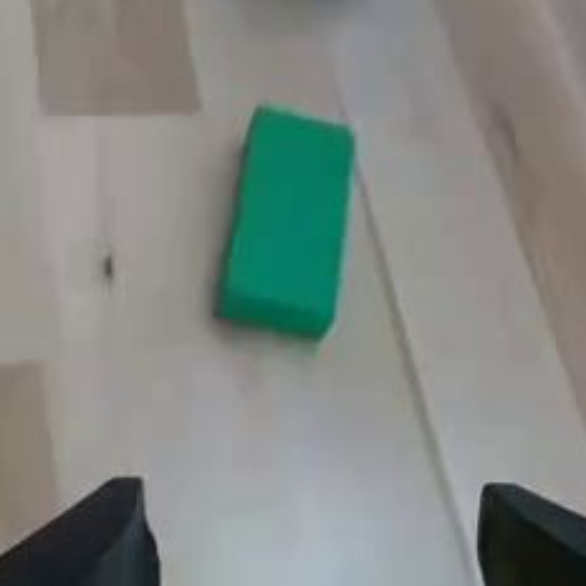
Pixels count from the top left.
How wide is the green block, so I know how far to open the claw? In centimeters, please. Return JSON.
=> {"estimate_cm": 2.8}
Estimate depth: the green block. In centimeters, please. Return JSON.
=> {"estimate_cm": 21.0}
